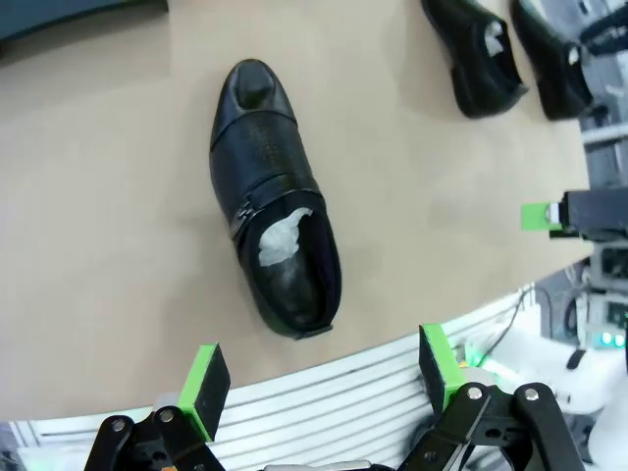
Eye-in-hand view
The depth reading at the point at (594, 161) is 206.8 cm.
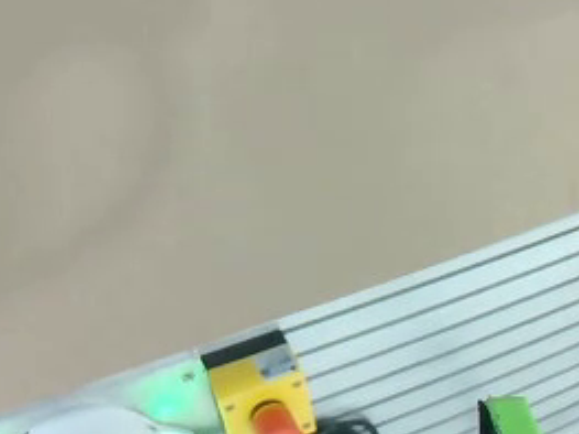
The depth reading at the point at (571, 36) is 46.5 cm.
